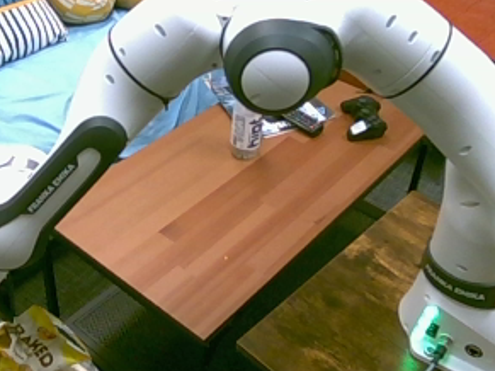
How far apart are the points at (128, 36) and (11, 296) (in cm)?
50.5
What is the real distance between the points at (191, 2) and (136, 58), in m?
0.087
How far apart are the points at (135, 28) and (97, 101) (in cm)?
9.3
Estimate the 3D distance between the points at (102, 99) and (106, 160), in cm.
7.1
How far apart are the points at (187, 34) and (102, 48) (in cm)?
10.7
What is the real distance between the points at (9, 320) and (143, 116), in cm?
47.0
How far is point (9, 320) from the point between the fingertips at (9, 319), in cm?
1.6
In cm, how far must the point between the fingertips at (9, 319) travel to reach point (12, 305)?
3.3
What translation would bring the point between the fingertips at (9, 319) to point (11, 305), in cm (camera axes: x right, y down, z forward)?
0.8, -2.7, -2.3
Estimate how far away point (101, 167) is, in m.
0.788
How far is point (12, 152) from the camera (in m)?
0.894
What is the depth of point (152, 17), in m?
0.754
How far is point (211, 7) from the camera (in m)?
0.748
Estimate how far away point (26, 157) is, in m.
0.891
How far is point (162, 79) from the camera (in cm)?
77.4
